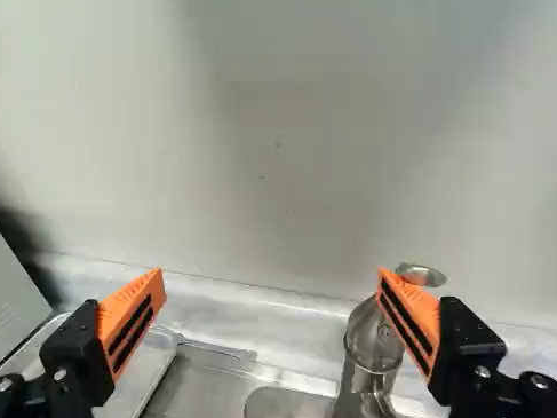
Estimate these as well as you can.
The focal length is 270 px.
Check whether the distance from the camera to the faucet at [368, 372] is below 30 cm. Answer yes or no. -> Yes.
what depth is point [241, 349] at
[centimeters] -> Roughly 39.9 cm from the viewpoint.
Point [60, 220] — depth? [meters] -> Roughly 0.412 m.
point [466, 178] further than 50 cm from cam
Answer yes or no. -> No.
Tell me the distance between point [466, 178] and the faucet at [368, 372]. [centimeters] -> It comes to 18.8 cm.
